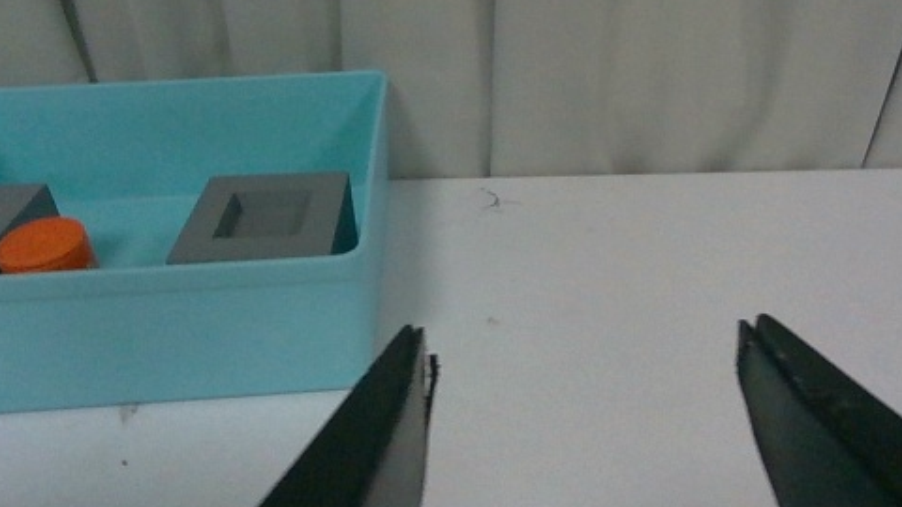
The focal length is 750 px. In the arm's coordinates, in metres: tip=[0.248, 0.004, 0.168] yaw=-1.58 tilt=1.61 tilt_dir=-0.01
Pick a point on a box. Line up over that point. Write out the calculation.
Box: at (138, 329)
Spot straight below the gripper: below the picture
Offset right in the picture: about -0.195 m
Offset up in the picture: about 0.223 m
Picture right, in the arm's axes = (cos(yaw), sin(yaw)) = (cos(-1.58), sin(-1.58)) = (-0.009, -1.000)
Picture up, in the arm's axes = (-sin(yaw), cos(yaw)) = (1.000, -0.009)
Move = offset right * picture right + offset up * picture up = -0.195 * (-0.009, -1.000) + 0.223 * (1.000, -0.009) = (0.225, 0.193) m
New position = tip + move = (0.248, 0.004) + (0.225, 0.193) = (0.473, 0.197) m
Distance to move = sqrt(0.225^2 + 0.193^2) = 0.296 m
Lined up to begin with (within 0.02 m)? 0.296 >= 0.02, so no
